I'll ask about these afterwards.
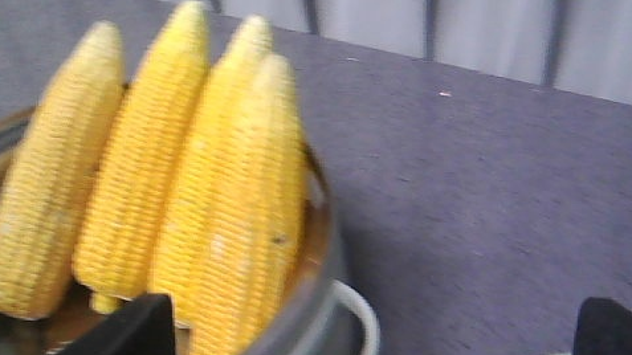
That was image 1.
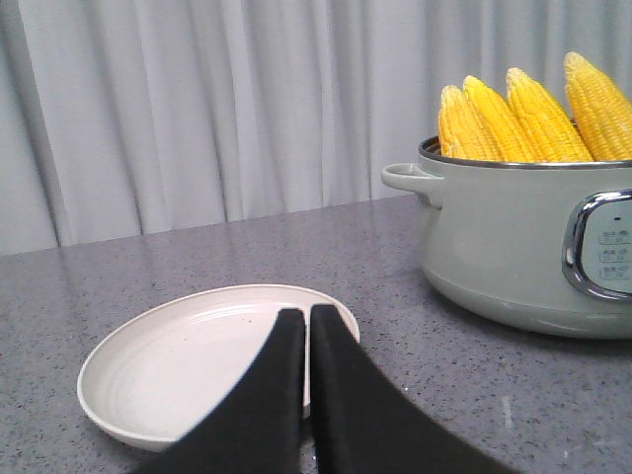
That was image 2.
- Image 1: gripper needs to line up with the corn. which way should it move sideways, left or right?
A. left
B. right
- A. left
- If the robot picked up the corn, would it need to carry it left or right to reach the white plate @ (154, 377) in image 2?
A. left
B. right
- A. left
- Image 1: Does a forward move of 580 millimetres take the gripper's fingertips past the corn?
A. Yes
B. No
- A. Yes
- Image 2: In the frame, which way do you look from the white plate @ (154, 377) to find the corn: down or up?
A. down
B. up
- B. up
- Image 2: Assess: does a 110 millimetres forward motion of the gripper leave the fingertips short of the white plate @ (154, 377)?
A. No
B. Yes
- B. Yes
